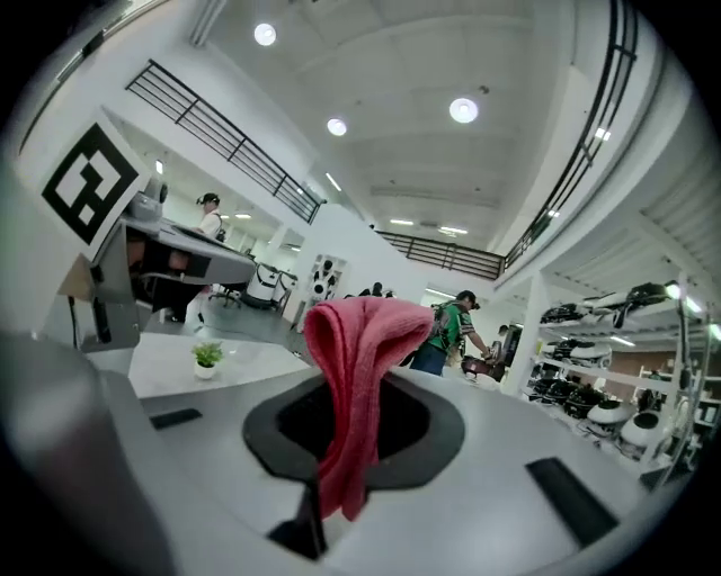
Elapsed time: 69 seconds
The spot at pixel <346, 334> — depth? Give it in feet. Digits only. 0.3
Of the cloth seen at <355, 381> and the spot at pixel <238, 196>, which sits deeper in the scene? spot at pixel <238, 196>
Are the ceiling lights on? Yes, they are on.
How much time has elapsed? 69 seconds
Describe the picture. A fisheye view shows a pinkish-red cloth hanging in front of the camera, with people, shelves of equipment and a small potted plant in a white workshop behind it.
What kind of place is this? It is a large, bright indoor workshop with white walls and a railed upper level.
